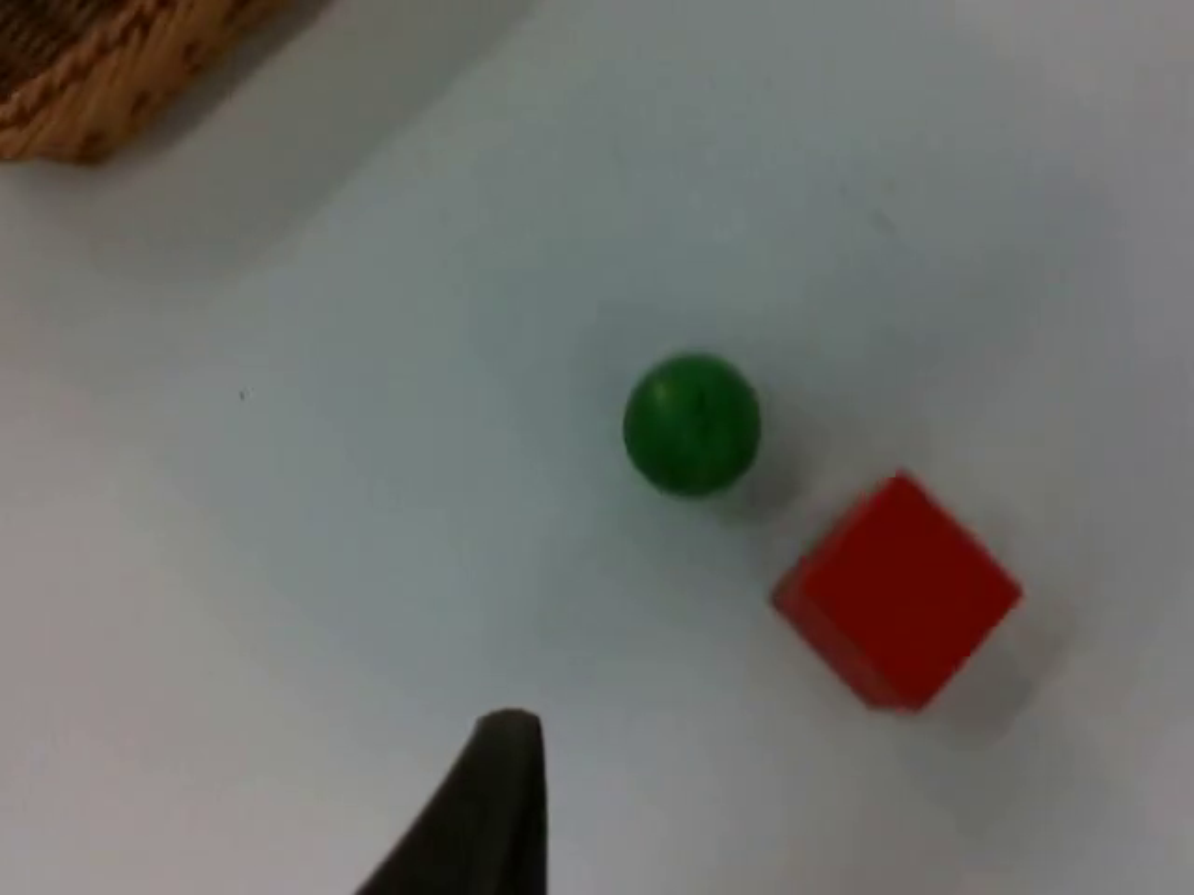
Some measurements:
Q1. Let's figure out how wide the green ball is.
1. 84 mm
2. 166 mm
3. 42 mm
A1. 3.

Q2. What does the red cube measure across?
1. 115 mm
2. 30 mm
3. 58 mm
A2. 3.

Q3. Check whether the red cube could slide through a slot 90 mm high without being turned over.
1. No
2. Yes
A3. 2.

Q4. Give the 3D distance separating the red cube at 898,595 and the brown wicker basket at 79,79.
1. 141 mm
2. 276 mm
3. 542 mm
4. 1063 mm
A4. 2.

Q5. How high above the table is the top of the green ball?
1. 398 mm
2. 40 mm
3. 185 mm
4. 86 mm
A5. 2.

